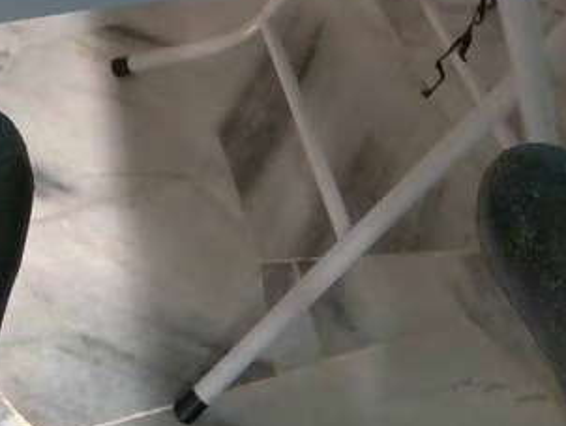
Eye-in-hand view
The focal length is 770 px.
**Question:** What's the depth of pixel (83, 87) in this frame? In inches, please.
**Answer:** 38.0

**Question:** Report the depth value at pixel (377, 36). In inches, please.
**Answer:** 42.0

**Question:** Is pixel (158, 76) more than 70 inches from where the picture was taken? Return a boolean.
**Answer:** false

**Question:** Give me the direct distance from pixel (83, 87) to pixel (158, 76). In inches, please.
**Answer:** 4.0

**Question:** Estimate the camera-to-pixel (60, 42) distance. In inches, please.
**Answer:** 39.7

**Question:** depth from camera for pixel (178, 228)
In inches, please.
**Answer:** 34.3

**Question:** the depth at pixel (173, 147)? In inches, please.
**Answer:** 36.5

